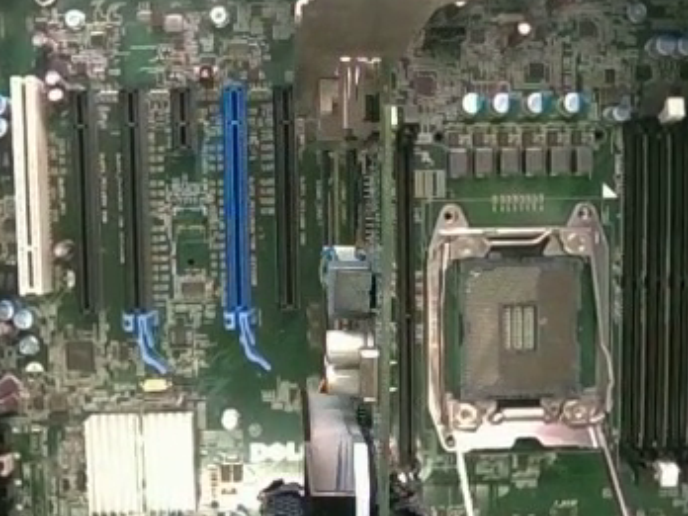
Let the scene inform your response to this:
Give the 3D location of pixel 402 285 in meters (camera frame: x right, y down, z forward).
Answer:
(0.024, 0.011, 0.323)

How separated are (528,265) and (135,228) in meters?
0.163

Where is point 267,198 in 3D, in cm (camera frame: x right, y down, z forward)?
(-3.1, -2.4, 31.8)

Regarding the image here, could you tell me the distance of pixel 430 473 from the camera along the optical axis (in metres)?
0.328

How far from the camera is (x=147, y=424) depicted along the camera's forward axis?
1.036ft

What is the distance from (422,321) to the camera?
325 mm

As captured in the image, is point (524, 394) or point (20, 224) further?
point (524, 394)

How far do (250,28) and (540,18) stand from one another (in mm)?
119

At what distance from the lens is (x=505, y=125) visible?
324mm

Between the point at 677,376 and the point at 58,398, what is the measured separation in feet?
0.845

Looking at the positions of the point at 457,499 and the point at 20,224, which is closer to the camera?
the point at 20,224

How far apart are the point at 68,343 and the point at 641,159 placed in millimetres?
248

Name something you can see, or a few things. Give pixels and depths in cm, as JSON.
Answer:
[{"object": "motherboard", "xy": [184, 188], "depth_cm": 31.6}]

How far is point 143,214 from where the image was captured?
0.315 metres

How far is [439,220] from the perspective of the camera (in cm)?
32.4

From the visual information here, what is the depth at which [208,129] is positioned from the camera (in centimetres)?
31.5

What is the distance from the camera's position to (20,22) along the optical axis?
0.308m
